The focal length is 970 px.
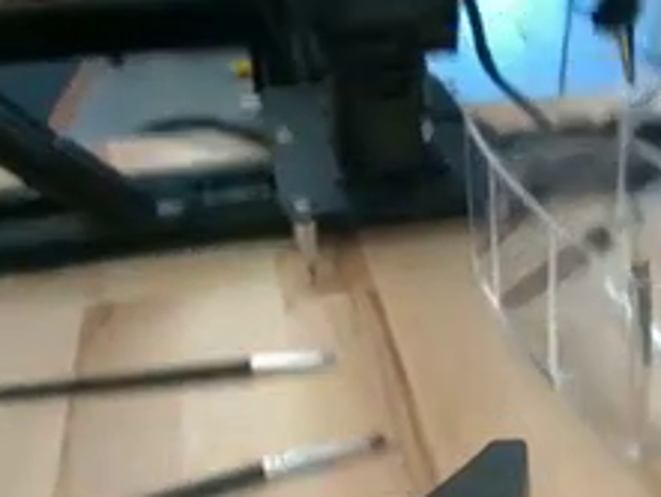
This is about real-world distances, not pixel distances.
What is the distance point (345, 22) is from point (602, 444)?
9.97 inches

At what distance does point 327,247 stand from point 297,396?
0.440 feet

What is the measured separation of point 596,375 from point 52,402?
0.226 meters

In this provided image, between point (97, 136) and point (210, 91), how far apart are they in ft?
0.470

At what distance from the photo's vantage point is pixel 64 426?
1.372 ft

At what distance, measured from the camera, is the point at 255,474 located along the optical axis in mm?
373

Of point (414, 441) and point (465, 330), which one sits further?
point (465, 330)

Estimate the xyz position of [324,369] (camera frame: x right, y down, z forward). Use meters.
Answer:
(-0.001, 0.053, 0.430)

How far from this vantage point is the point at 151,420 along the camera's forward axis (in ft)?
1.354

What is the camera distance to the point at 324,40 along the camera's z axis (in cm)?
51.9

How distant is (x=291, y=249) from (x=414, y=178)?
79 mm

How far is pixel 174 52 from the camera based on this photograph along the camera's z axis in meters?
0.850

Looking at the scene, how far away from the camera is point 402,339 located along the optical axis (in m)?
0.445

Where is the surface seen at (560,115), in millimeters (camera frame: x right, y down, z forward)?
(151, -88, 630)

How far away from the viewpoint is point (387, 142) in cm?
54.4

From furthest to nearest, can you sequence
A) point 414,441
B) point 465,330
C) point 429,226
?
point 429,226, point 465,330, point 414,441

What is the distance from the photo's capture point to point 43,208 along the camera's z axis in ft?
1.855

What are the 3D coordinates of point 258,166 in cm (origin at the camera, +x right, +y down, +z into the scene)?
(-3.7, -4.6, 58.8)

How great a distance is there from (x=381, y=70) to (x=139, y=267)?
0.161 m

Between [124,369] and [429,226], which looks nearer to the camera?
[124,369]

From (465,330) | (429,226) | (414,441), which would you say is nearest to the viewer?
(414,441)

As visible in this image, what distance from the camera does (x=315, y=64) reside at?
0.536 metres
